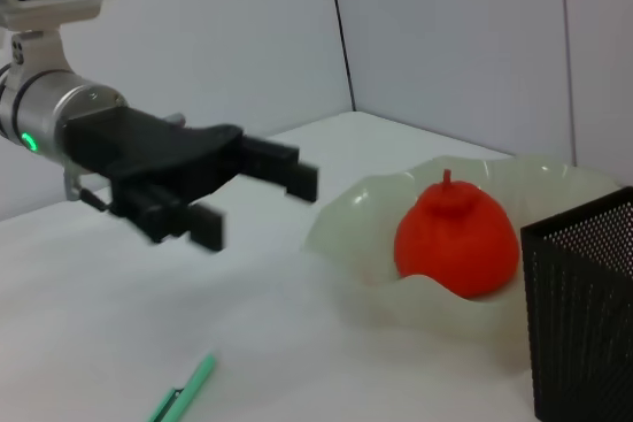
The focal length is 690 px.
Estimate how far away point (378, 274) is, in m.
0.528
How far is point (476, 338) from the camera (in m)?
0.444
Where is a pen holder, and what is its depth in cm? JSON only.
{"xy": [581, 309], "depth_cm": 30.9}
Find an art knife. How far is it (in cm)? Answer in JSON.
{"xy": [179, 403], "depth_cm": 42.9}
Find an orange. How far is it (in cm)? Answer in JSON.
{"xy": [456, 240], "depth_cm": 47.5}
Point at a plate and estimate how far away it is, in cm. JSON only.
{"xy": [357, 230], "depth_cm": 55.2}
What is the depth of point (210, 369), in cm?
46.2
